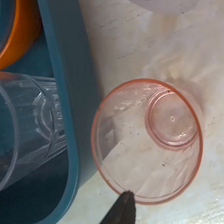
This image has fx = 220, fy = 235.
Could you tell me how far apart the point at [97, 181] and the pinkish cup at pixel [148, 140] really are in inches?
2.8
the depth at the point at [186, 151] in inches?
8.3
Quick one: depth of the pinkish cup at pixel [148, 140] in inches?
9.0
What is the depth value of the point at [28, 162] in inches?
7.7
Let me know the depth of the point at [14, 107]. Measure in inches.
7.0
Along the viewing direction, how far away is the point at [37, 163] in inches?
8.2
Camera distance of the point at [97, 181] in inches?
10.4
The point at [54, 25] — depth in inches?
6.9
